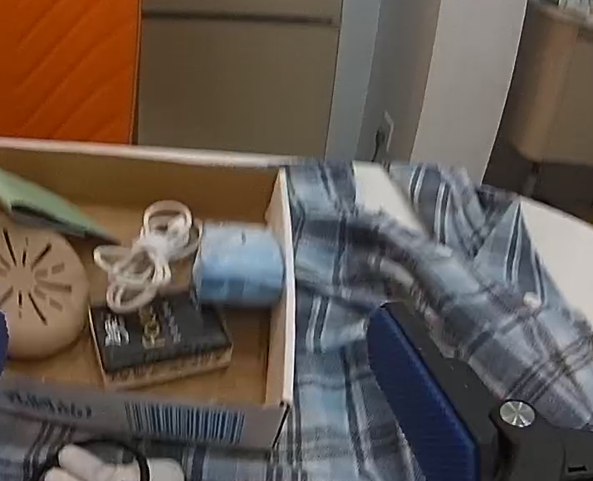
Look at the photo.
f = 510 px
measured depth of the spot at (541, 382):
8.7 in
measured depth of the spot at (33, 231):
9.6 in
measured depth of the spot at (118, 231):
12.5 in
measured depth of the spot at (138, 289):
10.0 in
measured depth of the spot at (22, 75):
22.1 in
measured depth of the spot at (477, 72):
45.0 in
